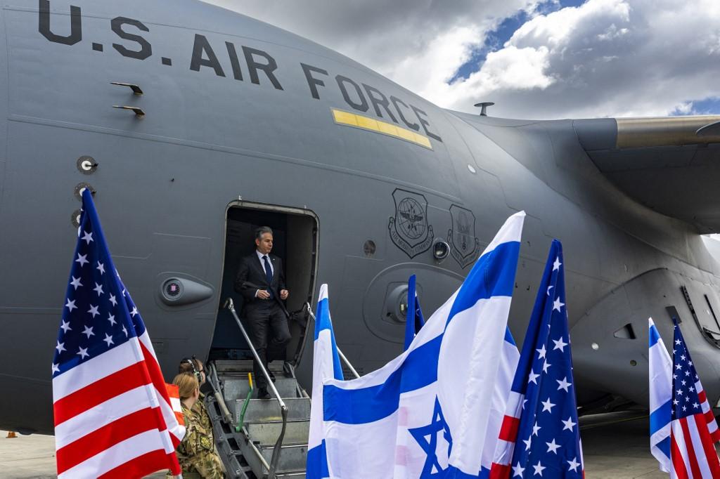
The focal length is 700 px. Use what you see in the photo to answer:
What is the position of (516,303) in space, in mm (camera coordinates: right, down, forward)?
(1812, 745, 8094)

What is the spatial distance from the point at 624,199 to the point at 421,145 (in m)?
5.47

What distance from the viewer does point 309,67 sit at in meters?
6.50

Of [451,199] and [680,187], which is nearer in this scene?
[451,199]

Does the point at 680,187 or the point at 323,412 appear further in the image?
the point at 680,187

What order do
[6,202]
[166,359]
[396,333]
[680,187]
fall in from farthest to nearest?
[680,187] > [396,333] > [166,359] > [6,202]

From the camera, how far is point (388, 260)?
21.2 feet

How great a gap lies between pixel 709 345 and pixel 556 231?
449 centimetres

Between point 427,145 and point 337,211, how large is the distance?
1.65 metres

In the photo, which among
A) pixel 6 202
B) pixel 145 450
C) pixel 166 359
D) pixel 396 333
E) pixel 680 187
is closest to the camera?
pixel 145 450

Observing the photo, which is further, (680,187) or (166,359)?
(680,187)

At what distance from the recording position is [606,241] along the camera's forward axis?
10227 mm

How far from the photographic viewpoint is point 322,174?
237 inches

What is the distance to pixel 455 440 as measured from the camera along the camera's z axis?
242 cm

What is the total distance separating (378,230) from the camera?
6363 millimetres

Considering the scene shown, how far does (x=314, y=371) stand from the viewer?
350 cm

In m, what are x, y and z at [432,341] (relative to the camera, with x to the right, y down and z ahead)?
(0.30, 0.42, 2.88)

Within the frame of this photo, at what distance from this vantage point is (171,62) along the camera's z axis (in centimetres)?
546

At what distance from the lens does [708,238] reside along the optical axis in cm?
2145

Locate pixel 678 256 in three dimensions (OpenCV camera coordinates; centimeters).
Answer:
(592, 32, 1296)

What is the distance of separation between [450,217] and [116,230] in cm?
340

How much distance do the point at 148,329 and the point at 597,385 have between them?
21.0ft

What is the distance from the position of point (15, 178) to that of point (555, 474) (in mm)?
3795
